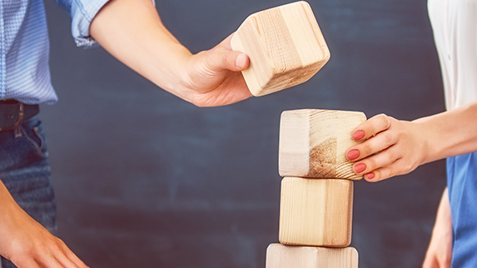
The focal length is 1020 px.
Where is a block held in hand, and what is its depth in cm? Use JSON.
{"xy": [280, 47], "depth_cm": 137.0}
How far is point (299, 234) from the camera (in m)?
1.43
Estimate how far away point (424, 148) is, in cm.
159.8
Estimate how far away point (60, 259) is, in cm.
143.0
